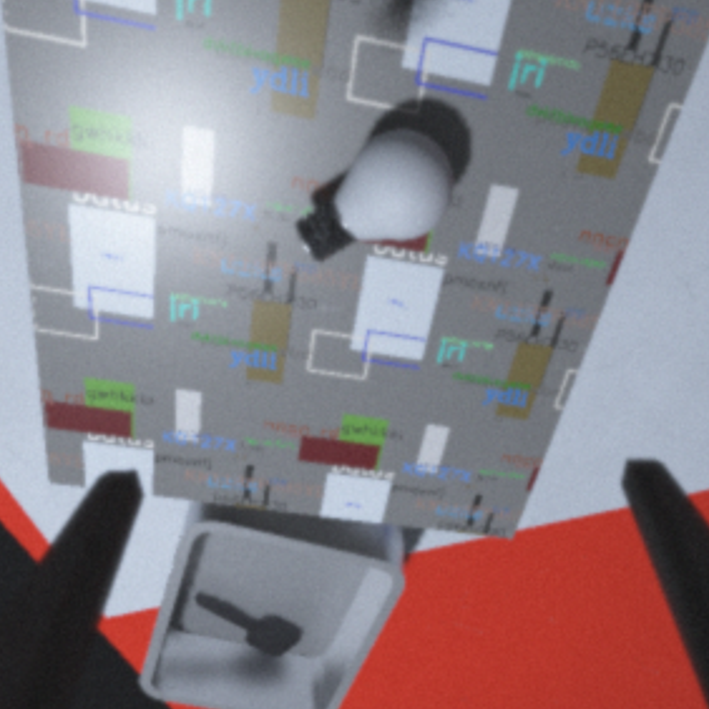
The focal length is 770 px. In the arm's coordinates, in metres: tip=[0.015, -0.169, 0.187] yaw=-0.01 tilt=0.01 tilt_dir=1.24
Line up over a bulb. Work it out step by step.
Bulb: pixel (383, 194)
Going straight down, the gripper lands at: (378, 223)
Gap right in the image: about 0.001 m
Gap up in the image: about 0.007 m
Image right, in the arm's axes = (cos(yaw), sin(yaw)) = (cos(-0.01), sin(-0.01)) = (1.000, -0.010)
Image up, in the arm's axes = (-sin(yaw), cos(yaw)) = (0.010, 1.000)
Move = gap right * image right + gap up * image up = 0.001 * (1.000, -0.010) + 0.007 * (0.010, 1.000) = (0.001, 0.007) m
Target = tip + move = (0.015, -0.169) + (0.001, 0.007) = (0.016, -0.162) m
Length of the move = sqrt(0.001^2 + 0.007^2) = 0.007 m
Lined up before moving (within 0.02 m)? 0.007 < 0.02, so yes
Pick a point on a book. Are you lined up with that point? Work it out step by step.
Book: pixel (320, 18)
Going straight down, the gripper lands at: (378, 223)
Gap right in the image: about -0.011 m
Gap up in the image: about 0.038 m
Image right, in the arm's axes = (cos(yaw), sin(yaw)) = (cos(-0.01), sin(-0.01)) = (1.000, -0.010)
Image up, in the arm's axes = (-sin(yaw), cos(yaw)) = (0.010, 1.000)
Move = gap right * image right + gap up * image up = -0.011 * (1.000, -0.010) + 0.038 * (0.010, 1.000) = (-0.011, 0.038) m
Target = tip + move = (0.015, -0.169) + (-0.011, 0.038) = (0.004, -0.131) m
Length of the move = sqrt((-0.011)^2 + 0.038^2) = 0.040 m
Lined up (within 0.02 m)? 0.040 >= 0.02, so no
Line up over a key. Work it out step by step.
Key: pixel (260, 632)
Going straight down, the gripper lands at: (378, 223)
Gap right in the image: about -0.055 m
Gap up in the image: about -0.203 m
Image right, in the arm's axes = (cos(yaw), sin(yaw)) = (cos(-0.01), sin(-0.01)) = (1.000, -0.010)
Image up, in the arm's axes = (-sin(yaw), cos(yaw)) = (0.010, 1.000)
Move = gap right * image right + gap up * image up = -0.055 * (1.000, -0.010) + (-0.203) * (0.010, 1.000) = (-0.057, -0.202) m
Target = tip + move = (0.015, -0.169) + (-0.057, -0.202) = (-0.042, -0.371) m
Length of the move = sqrt((-0.057)^2 + (-0.202)^2) = 0.210 m
Lined up before moving (within 0.02 m)? 0.210 >= 0.02, so no
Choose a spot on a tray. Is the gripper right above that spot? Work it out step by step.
Tray: pixel (282, 589)
Going straight down, the gripper lands at: (378, 223)
Gap right in the image: about -0.043 m
Gap up in the image: about -0.180 m
Image right, in the arm's axes = (cos(yaw), sin(yaw)) = (cos(-0.01), sin(-0.01)) = (1.000, -0.010)
Image up, in the arm's axes = (-sin(yaw), cos(yaw)) = (0.010, 1.000)
Move = gap right * image right + gap up * image up = -0.043 * (1.000, -0.010) + (-0.180) * (0.010, 1.000) = (-0.045, -0.180) m
Target = tip + move = (0.015, -0.169) + (-0.045, -0.180) = (-0.030, -0.349) m
Length of the move = sqrt((-0.045)^2 + (-0.180)^2) = 0.186 m
Lined up (within 0.02 m)? 0.186 >= 0.02, so no
